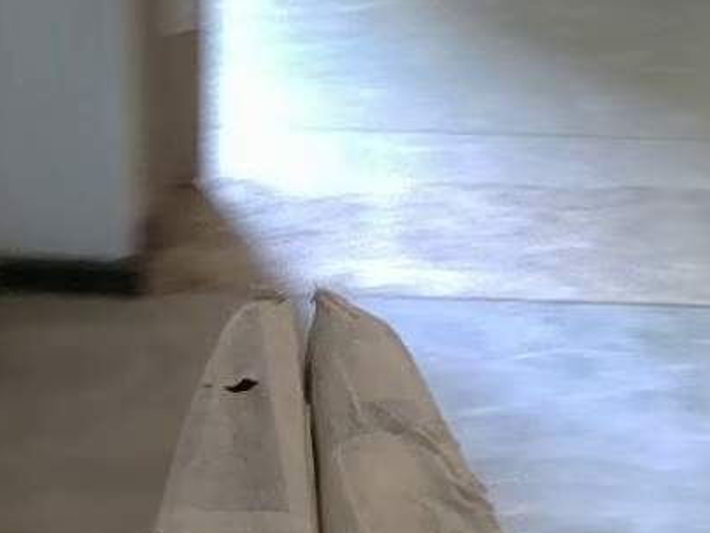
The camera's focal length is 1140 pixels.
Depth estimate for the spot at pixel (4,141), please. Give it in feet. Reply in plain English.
Roughly 3.8 feet.

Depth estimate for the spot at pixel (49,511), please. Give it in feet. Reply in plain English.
Roughly 3.2 feet.

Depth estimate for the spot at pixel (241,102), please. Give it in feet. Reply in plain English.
Roughly 5.4 feet.

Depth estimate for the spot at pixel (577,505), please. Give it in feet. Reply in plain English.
Roughly 3.5 feet.

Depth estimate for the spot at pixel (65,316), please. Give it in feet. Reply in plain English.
Roughly 4.0 feet.

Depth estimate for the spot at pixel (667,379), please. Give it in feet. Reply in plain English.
Roughly 4.0 feet.

